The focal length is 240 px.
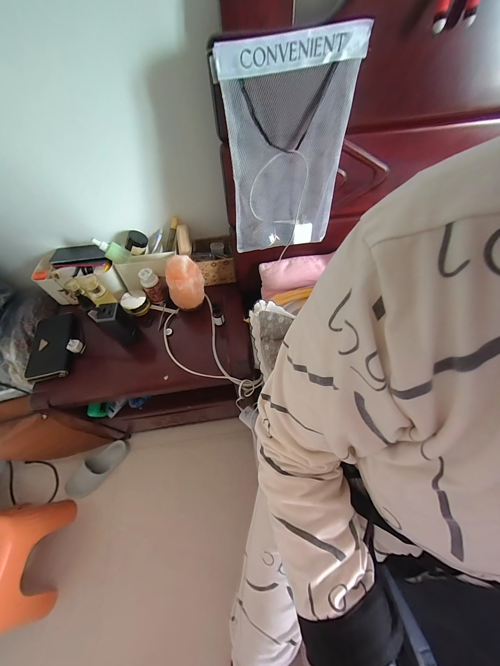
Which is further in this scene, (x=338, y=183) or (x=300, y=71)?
(x=338, y=183)

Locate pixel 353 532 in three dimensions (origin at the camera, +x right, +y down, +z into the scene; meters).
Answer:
(0.102, 0.198, 0.240)

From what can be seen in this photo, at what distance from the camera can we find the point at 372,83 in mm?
440

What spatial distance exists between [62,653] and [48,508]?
41.6 cm

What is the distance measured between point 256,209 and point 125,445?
3.457 ft

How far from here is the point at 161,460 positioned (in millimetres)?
1082

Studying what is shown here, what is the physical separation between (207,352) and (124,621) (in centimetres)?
98.2

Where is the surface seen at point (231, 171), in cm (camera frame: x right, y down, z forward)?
(-3.9, -33.8, 50.5)

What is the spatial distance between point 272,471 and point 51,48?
0.799 meters

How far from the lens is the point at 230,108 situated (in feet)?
1.408

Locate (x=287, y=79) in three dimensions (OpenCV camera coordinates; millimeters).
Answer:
(62, -423, 401)

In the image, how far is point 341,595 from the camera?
0.666ft

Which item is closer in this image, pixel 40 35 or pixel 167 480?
pixel 40 35

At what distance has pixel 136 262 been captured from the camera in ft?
2.295

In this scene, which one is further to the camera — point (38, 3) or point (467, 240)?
point (38, 3)

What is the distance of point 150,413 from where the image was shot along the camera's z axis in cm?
82.2

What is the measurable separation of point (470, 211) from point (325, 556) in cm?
27.8

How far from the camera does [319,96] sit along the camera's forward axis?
42.0 cm

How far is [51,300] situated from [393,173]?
104.5 cm

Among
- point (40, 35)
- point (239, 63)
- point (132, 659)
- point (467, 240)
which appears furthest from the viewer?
point (132, 659)

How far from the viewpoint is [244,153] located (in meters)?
0.475

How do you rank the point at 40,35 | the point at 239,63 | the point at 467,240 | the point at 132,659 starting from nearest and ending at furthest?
the point at 467,240 → the point at 239,63 → the point at 40,35 → the point at 132,659

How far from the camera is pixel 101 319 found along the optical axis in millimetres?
580
